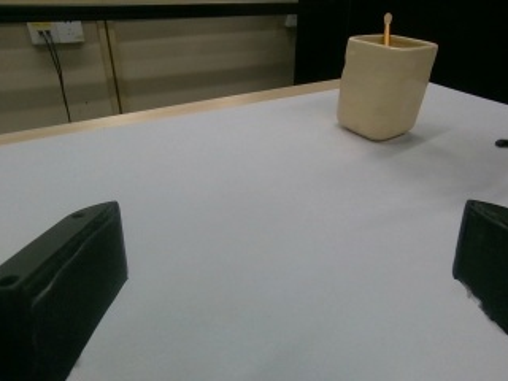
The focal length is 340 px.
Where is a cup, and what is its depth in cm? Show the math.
Pixel: (388, 70)
Edge pixels: (342, 79), (423, 95)
Size in the image = √((423 − 342)² + (95 − 79)²) = 83 px
Real size ≈ 9.7 cm
Distance = focal length × real size / size in the image = 340 × 9.7 / 83 = 39.7 cm
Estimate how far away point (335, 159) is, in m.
0.38
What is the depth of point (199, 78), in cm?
163.6
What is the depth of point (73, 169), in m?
0.34
